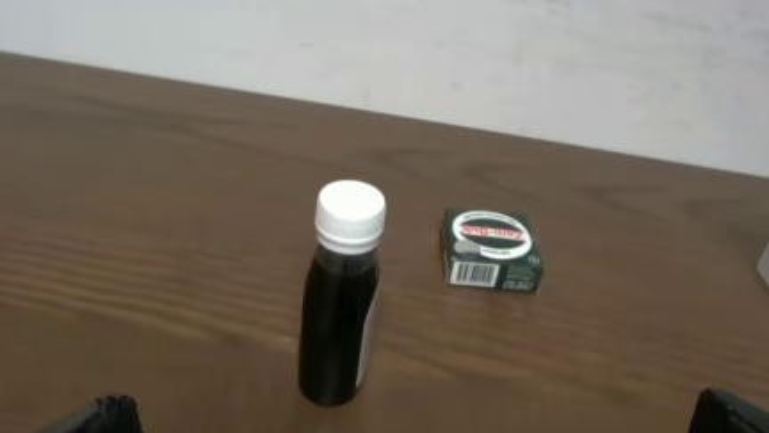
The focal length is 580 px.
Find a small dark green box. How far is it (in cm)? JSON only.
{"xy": [492, 253], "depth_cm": 38.1}
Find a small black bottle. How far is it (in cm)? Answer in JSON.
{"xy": [340, 287], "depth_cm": 25.8}
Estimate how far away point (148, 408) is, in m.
0.277
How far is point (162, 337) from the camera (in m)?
0.315
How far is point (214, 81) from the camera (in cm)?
60.6
